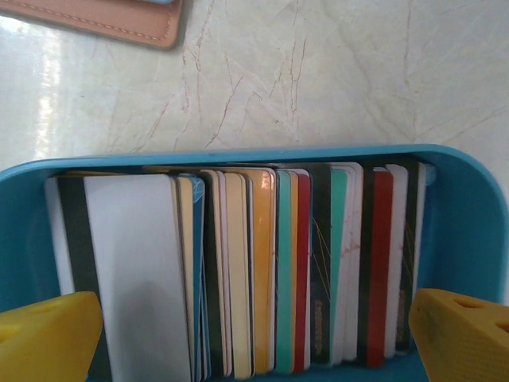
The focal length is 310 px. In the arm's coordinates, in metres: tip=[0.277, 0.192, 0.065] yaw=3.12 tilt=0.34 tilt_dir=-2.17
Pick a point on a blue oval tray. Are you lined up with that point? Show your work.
Blue oval tray: at (469, 231)
Spot straight below the gripper: (241, 270)
Offset right in the picture ~ 0.093 m
Offset up in the picture ~ 0.012 m
Picture right, in the arm's axes = (cos(yaw), sin(yaw)) = (cos(3.12), sin(3.12)) = (-1.000, 0.022)
Picture up, in the arm's axes = (-sin(yaw), cos(yaw)) = (-0.022, -1.000)
Move = offset right * picture right + offset up * picture up = 0.093 * (-1.000, 0.022) + 0.012 * (-0.022, -1.000) = (-0.093, -0.010) m
Target = tip + move = (0.277, 0.192) + (-0.093, -0.010) = (0.184, 0.182) m
Distance to move = sqrt((-0.093)**2 + (-0.010)**2) = 0.094 m
Lined up (within 0.02 m)? 0.094 >= 0.02, so no
